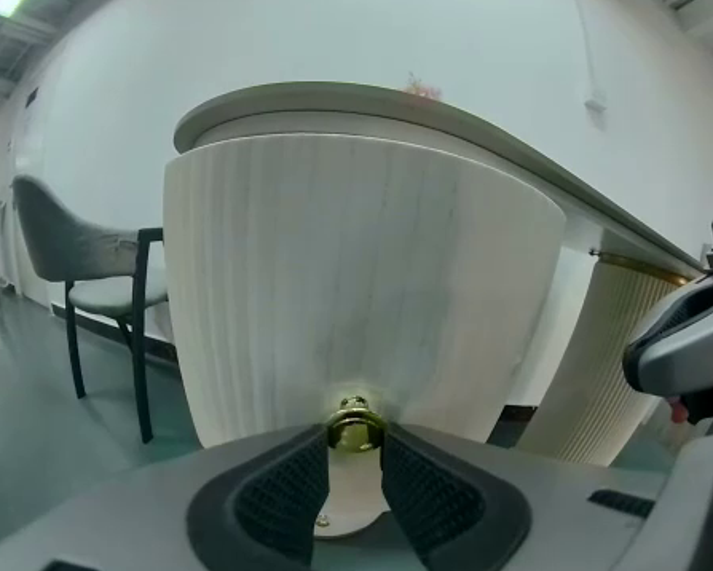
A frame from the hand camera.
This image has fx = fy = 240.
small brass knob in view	yes
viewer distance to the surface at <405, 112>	5.9 in
